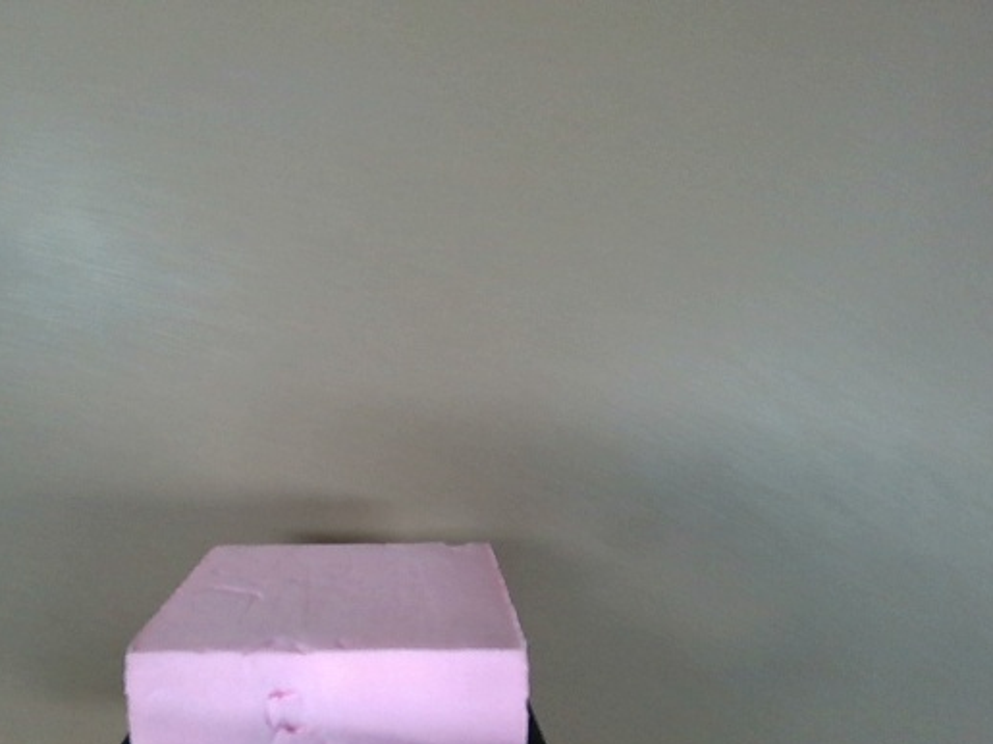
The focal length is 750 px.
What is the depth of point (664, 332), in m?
0.209
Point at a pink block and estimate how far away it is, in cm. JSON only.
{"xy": [326, 694], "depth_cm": 11.6}
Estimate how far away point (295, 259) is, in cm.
20.4
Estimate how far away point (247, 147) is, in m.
0.199
